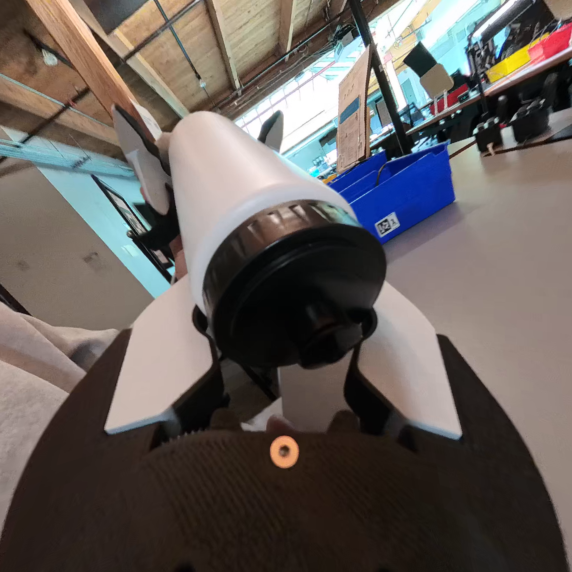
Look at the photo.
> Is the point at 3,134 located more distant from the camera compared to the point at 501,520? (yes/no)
Yes.
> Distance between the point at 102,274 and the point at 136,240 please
Approximately 374.0 centimeters.
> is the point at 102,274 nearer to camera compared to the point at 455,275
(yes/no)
No.
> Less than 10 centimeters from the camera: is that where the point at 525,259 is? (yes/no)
No.
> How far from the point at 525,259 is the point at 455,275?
Approximately 5.9 centimeters.
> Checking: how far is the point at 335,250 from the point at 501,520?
Approximately 6.6 centimeters.
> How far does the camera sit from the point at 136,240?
Approximately 80.6 centimeters.
